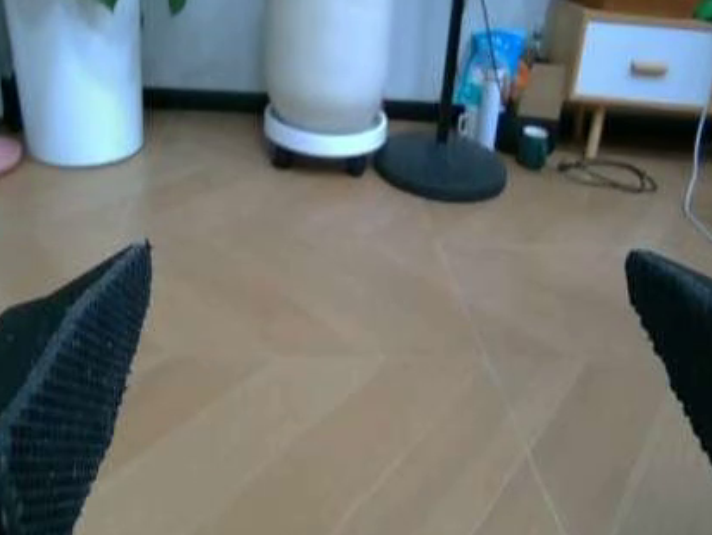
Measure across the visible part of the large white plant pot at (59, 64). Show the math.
True size: about 34.1 cm
Edges: (15, 66), (140, 63)
Apparent size = sqrt((140 - 15)^2 + (66 - 63)^2) = 125 px
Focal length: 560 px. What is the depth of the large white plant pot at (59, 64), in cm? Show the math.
Depth = focal length * true size / apparent size = 560 * 34.1 / 125 = 152.8 cm
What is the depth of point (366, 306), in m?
1.180
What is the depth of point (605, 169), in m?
1.873
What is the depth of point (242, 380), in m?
0.979
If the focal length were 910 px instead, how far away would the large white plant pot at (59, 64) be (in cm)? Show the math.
Depth = focal length * true size / apparent size = 910 * 34.1 / 125 = 248.2 cm
